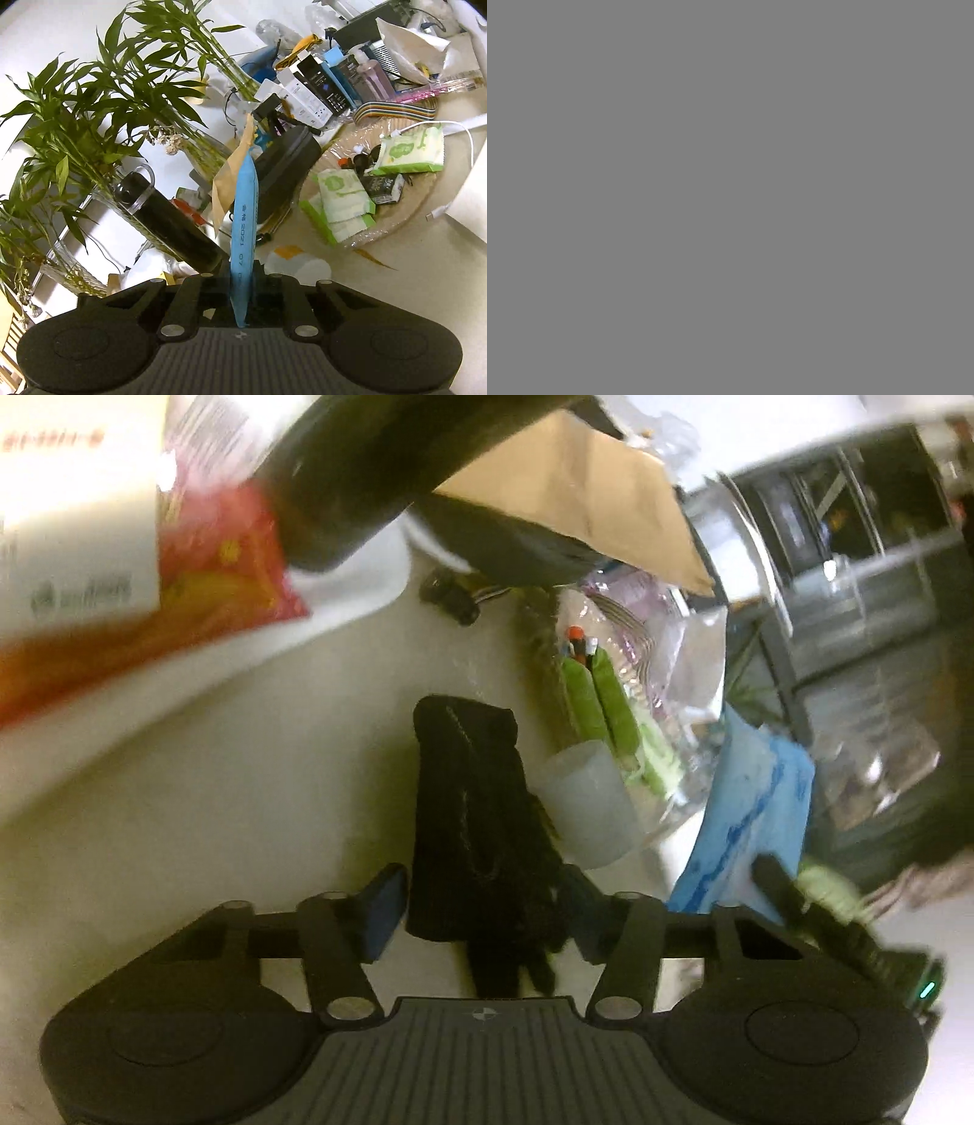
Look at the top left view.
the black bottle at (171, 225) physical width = 6.3 cm
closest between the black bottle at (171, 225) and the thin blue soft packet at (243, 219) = The thin blue soft packet
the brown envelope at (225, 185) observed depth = 38.8 cm
